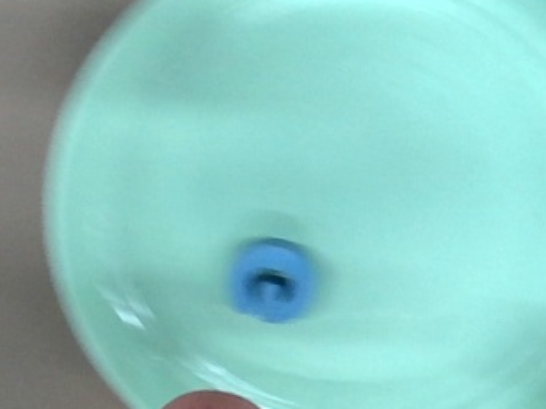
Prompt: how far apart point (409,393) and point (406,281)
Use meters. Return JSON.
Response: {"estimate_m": 0.046}

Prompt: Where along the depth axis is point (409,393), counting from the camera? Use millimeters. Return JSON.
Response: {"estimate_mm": 263}

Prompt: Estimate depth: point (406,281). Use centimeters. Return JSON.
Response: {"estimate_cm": 25.0}

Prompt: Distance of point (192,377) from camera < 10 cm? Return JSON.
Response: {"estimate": false}

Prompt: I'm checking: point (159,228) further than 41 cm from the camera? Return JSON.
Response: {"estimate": false}

